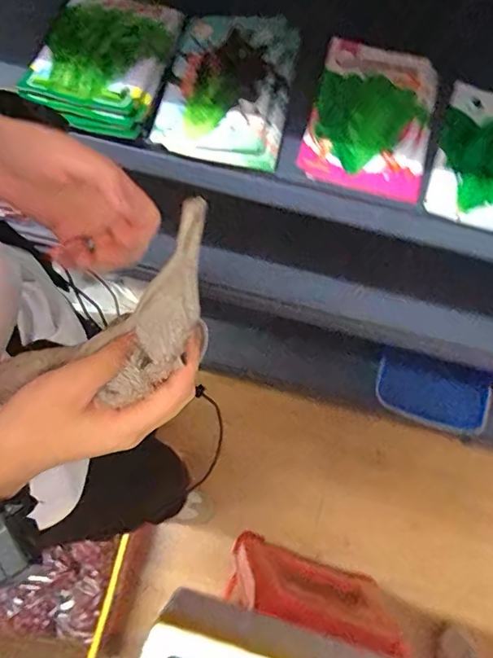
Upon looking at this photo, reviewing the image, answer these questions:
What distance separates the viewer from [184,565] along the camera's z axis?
50.88 inches

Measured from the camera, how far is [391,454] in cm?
138.6

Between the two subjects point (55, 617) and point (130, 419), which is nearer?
point (130, 419)

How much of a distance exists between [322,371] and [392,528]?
441 mm

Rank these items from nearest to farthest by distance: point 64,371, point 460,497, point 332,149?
1. point 64,371
2. point 332,149
3. point 460,497

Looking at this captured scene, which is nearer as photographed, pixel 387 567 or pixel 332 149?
pixel 332 149

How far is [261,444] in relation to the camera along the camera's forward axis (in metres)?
1.426

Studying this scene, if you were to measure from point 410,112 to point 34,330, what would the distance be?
0.470m

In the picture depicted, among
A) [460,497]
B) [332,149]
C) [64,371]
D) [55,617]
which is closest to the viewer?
[64,371]

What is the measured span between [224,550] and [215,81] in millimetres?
1129

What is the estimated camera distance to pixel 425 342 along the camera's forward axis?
912mm

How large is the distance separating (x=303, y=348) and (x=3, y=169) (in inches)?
40.84

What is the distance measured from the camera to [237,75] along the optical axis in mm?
590

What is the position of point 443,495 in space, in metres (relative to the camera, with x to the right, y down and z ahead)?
(0.517, 0.436, 1.314)

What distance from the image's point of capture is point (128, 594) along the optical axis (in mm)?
1266

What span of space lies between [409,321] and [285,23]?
0.528m

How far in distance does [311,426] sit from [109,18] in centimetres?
111.5

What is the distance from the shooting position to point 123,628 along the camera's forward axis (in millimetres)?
1228

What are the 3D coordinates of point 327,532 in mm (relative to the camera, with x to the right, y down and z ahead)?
(210, 527, 1303)

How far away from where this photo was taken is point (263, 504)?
1.358 m

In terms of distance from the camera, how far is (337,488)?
135.6cm

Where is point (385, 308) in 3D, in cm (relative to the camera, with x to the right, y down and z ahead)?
(25.1, -3.7, 90.7)
